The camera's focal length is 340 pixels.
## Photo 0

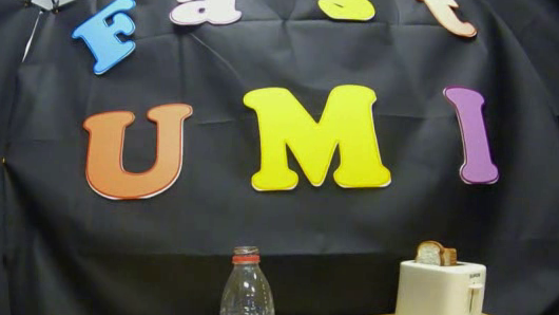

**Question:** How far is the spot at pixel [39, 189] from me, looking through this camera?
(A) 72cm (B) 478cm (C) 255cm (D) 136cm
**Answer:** A

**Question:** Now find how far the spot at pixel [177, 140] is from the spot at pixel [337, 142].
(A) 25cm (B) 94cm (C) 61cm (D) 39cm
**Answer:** D

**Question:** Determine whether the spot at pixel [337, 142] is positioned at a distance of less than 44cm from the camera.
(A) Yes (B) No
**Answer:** B

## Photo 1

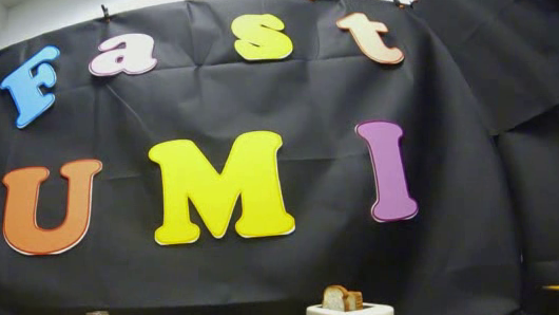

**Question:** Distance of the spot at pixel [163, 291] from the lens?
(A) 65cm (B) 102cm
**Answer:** A

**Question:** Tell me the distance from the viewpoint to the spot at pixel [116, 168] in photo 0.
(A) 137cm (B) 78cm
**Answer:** B

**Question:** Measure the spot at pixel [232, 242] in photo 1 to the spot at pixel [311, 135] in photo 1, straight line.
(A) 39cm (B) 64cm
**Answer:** A

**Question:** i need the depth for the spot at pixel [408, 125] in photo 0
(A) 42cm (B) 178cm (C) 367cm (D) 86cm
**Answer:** D

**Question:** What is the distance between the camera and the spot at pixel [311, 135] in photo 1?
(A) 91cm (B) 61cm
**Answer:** A

